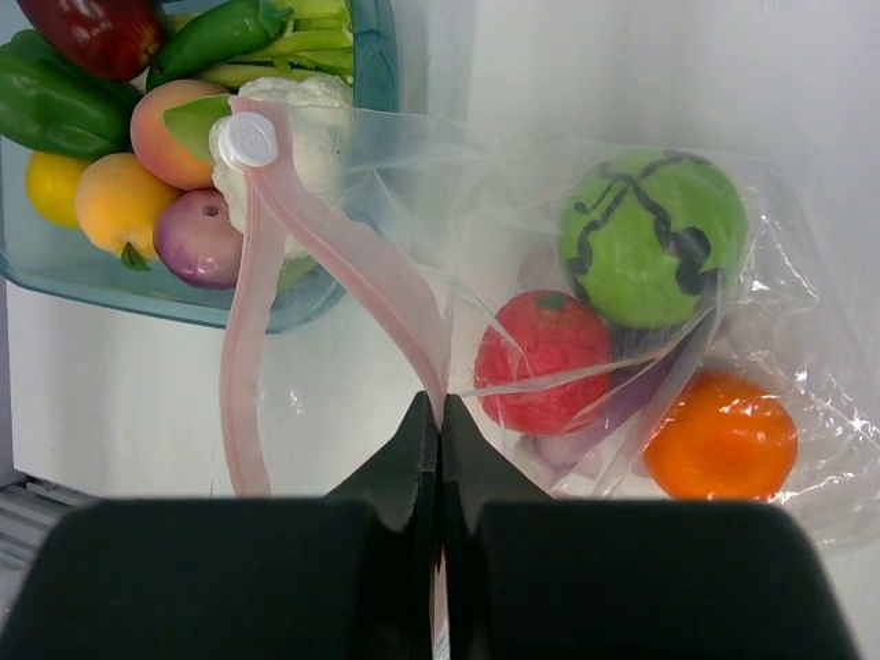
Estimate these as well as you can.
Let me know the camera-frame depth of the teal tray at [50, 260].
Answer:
That's 0.42 m.
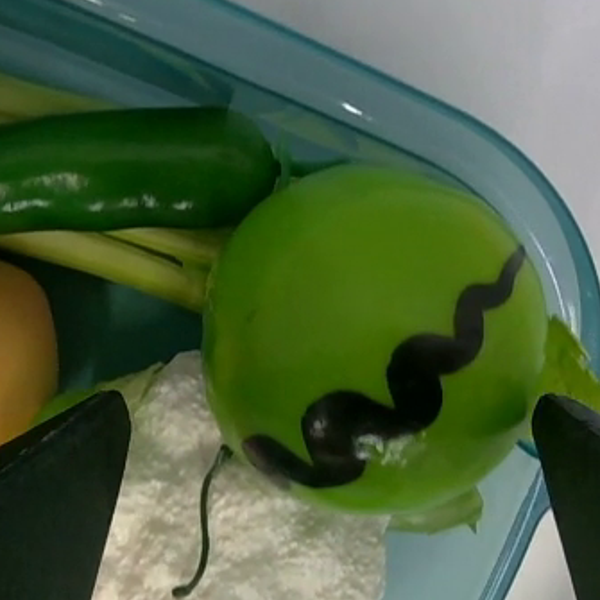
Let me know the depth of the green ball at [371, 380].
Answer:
That's 0.13 m.
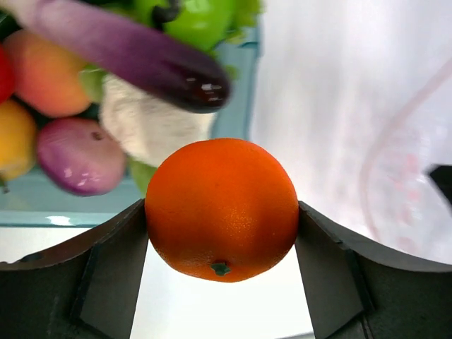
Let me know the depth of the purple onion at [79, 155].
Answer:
That's 0.23 m.
